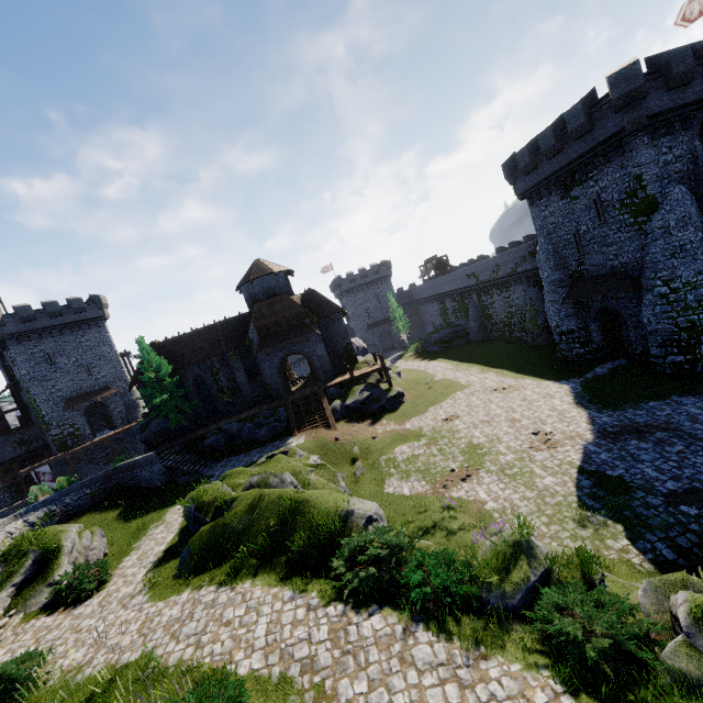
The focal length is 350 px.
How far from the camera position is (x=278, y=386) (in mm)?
32938

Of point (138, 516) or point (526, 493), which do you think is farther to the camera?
point (138, 516)

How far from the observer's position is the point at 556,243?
90.1 ft

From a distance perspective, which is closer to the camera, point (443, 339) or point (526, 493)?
point (526, 493)

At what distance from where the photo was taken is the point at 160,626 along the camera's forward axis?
9828 mm

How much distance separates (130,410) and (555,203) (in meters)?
52.2

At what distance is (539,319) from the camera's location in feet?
118

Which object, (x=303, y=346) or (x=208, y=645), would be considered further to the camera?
(x=303, y=346)

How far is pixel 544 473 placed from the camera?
602 inches

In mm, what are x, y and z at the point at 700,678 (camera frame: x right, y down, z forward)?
(5659, 5302, 5703)

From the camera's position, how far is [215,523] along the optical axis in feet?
43.0

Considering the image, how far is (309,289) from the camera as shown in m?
37.7

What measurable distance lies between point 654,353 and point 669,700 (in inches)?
884

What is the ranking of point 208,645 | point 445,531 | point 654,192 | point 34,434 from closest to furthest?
1. point 208,645
2. point 445,531
3. point 654,192
4. point 34,434

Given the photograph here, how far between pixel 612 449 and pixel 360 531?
11902 millimetres

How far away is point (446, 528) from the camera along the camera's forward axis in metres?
13.4

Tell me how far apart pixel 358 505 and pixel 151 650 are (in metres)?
6.64

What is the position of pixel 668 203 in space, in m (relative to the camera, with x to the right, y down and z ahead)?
(17.51, -8.16, 19.42)

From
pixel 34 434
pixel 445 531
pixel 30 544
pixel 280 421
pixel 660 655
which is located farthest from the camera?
pixel 34 434

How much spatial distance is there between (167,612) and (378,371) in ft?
85.9

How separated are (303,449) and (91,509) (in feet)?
49.8

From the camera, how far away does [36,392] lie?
39.7 meters

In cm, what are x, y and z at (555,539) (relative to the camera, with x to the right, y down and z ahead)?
(678, 627, 1170)
